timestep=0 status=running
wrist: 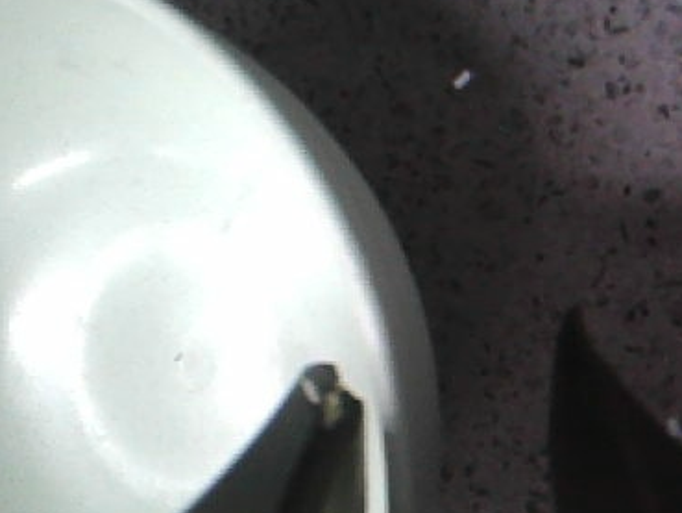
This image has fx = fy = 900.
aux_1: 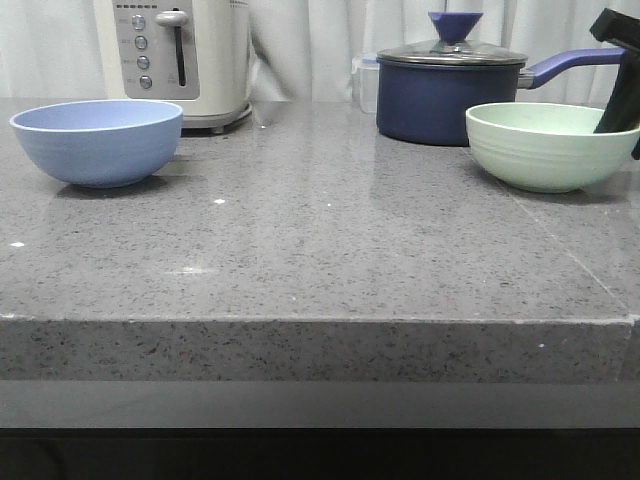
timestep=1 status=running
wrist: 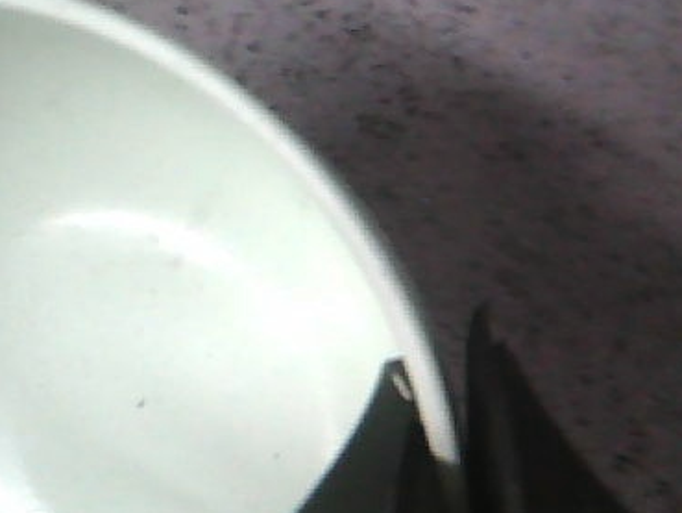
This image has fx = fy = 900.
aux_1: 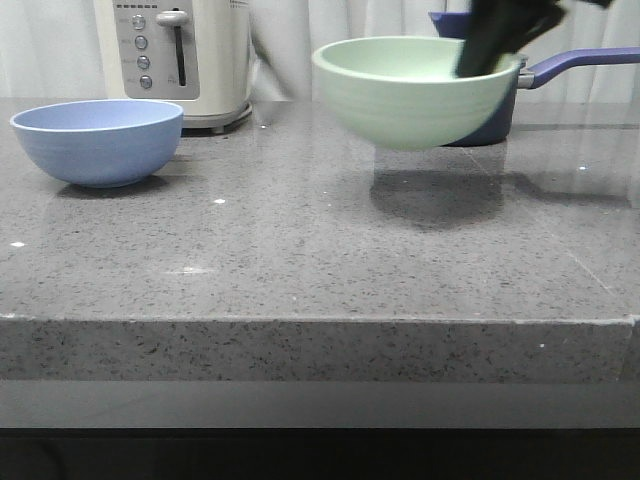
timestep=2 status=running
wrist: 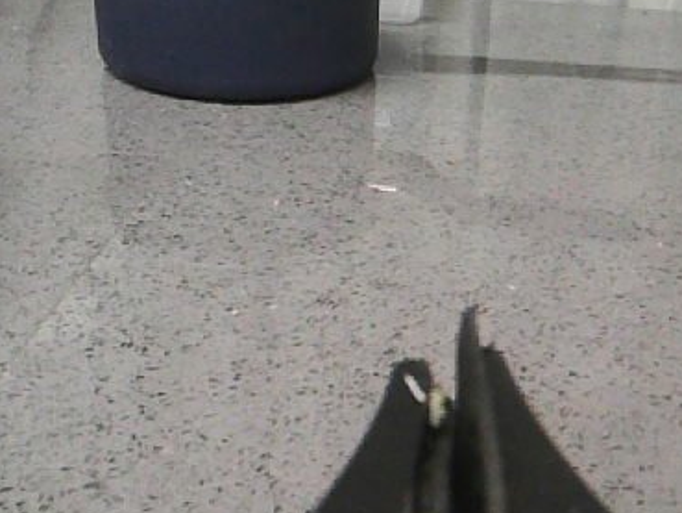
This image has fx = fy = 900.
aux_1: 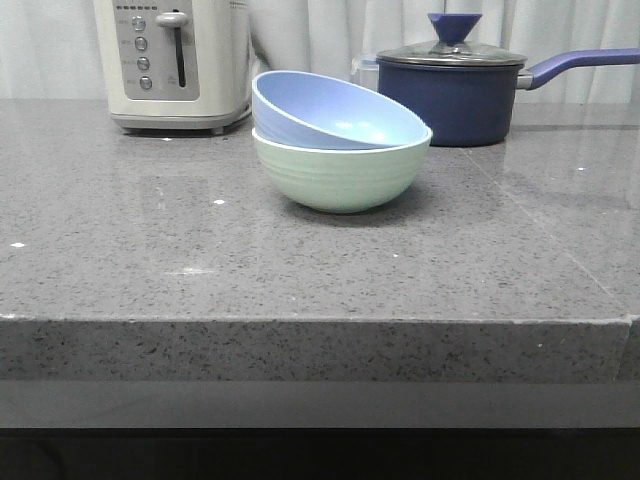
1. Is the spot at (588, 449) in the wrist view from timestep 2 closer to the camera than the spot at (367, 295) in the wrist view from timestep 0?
no
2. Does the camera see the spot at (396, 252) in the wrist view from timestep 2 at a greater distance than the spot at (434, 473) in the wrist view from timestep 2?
yes
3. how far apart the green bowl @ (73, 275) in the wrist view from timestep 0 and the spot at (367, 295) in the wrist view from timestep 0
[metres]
0.092 metres
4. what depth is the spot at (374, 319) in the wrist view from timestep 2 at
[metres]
0.301 metres
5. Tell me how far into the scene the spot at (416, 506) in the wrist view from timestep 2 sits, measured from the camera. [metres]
0.082 metres
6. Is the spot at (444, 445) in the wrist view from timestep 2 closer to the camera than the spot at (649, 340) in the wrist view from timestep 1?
yes
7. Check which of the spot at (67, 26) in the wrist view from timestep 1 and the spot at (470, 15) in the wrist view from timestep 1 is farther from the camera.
the spot at (470, 15) in the wrist view from timestep 1
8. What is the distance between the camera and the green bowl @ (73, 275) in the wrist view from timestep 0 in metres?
0.181 metres
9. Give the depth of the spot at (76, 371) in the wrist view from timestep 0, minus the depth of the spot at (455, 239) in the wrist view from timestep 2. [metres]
-0.166 metres
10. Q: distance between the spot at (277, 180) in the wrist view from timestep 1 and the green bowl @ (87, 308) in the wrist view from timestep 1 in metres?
0.045 metres
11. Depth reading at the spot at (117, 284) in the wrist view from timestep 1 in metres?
0.163 metres
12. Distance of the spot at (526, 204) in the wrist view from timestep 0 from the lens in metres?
0.147 metres
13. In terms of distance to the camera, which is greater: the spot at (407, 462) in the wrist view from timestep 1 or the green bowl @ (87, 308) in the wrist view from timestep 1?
the green bowl @ (87, 308) in the wrist view from timestep 1
